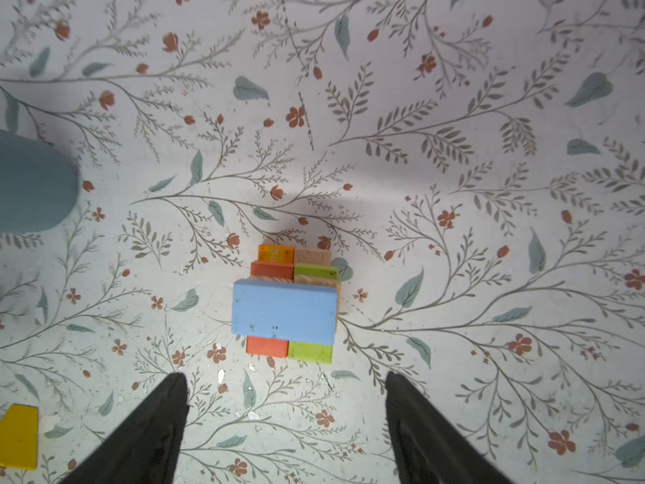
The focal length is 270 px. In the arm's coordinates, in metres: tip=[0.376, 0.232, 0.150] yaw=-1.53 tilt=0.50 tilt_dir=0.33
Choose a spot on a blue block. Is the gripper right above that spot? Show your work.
Blue block: pixel (277, 309)
Going straight down, the gripper lands at: (299, 332)
Offset right in the image ≈ -0.014 m
Offset up in the image ≈ 0.012 m
Image right, in the arm's axes = (cos(yaw), sin(yaw)) = (cos(-1.53), sin(-1.53)) = (0.041, -0.999)
Image up, in the arm's axes = (-sin(yaw), cos(yaw)) = (0.999, 0.041)
Move = offset right × image right + offset up × image up = -0.014 × (0.041, -0.999) + 0.012 × (0.999, 0.041) = (0.011, 0.014) m
Target = tip + move = (0.376, 0.232) + (0.011, 0.014) = (0.387, 0.246) m
Distance to move = √(0.011² + 0.014²) = 0.018 m
Lined up (within 0.02 m)? 0.018 < 0.02, so yes
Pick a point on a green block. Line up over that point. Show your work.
Green block: pixel (306, 351)
Going straight down, the gripper lands at: (299, 332)
Offset right in the image ≈ 0.002 m
Offset up in the image ≈ -0.023 m
Image right, in the arm's axes = (cos(yaw), sin(yaw)) = (cos(-1.53), sin(-1.53)) = (0.041, -0.999)
Image up, in the arm's axes = (-sin(yaw), cos(yaw)) = (0.999, 0.041)
Move = offset right × image right + offset up × image up = 0.002 × (0.041, -0.999) + (-0.023) × (0.999, 0.041) = (-0.023, -0.003) m
Target = tip + move = (0.376, 0.232) + (-0.023, -0.003) = (0.353, 0.229) m
Distance to move = √((-0.023)² + (-0.003)²) = 0.023 m
Lined up before the move (within 0.02 m)? 0.023 ≥ 0.02, so no
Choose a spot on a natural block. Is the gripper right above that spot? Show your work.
Natural block: pixel (322, 254)
Going straight down, the gripper lands at: (299, 332)
Offset right in the image ≈ 0.013 m
Offset up in the image ≈ 0.038 m
Image right, in the arm's axes = (cos(yaw), sin(yaw)) = (cos(-1.53), sin(-1.53)) = (0.041, -0.999)
Image up, in the arm's axes = (-sin(yaw), cos(yaw)) = (0.999, 0.041)
Move = offset right × image right + offset up × image up = 0.013 × (0.041, -0.999) + 0.038 × (0.999, 0.041) = (0.038, -0.011) m
Target = tip + move = (0.376, 0.232) + (0.038, -0.011) = (0.414, 0.221) m
Distance to move = √(0.038² + (-0.011)²) = 0.040 m
Lined up (within 0.02 m)? 0.040 ≥ 0.02, so no
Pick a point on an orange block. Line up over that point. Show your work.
Orange block: pixel (263, 347)
Going straight down, the gripper lands at: (299, 332)
Offset right in the image ≈ -0.028 m
Offset up in the image ≈ -0.021 m
Image right, in the arm's axes = (cos(yaw), sin(yaw)) = (cos(-1.53), sin(-1.53)) = (0.041, -0.999)
Image up, in the arm's axes = (-sin(yaw), cos(yaw)) = (0.999, 0.041)
Move = offset right × image right + offset up × image up = -0.028 × (0.041, -0.999) + (-0.021) × (0.999, 0.041) = (-0.022, 0.027) m
Target = tip + move = (0.376, 0.232) + (-0.022, 0.027) = (0.354, 0.259) m
Distance to move = √((-0.022)² + 0.027²) = 0.035 m
Lined up before the move (within 0.02 m)? 0.035 ≥ 0.02, so no
